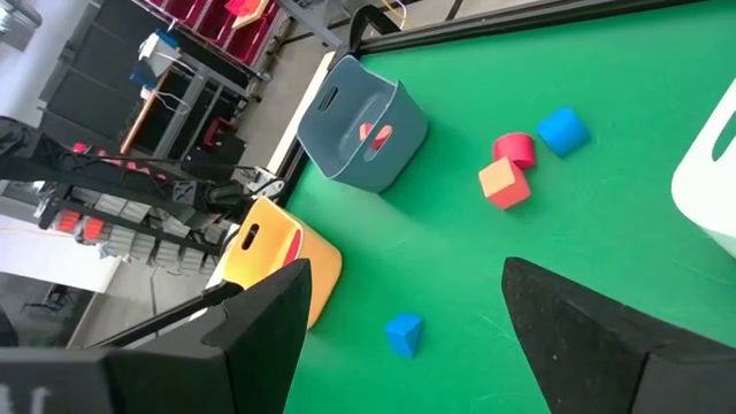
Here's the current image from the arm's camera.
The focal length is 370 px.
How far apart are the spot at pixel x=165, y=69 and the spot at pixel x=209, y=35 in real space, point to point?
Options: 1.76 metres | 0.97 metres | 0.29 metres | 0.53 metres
0.53 metres

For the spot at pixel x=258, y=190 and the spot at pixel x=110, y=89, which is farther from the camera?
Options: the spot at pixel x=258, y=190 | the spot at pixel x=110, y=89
the spot at pixel x=110, y=89

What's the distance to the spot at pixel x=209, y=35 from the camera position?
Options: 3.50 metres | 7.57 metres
3.50 metres

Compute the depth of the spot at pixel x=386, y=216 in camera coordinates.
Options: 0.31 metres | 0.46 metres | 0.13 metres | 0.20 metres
0.46 metres

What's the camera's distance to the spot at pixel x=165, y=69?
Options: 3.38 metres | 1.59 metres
3.38 metres

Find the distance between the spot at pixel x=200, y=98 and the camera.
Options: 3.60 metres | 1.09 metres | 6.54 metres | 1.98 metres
3.60 metres

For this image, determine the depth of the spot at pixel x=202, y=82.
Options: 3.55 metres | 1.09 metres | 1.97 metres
3.55 metres

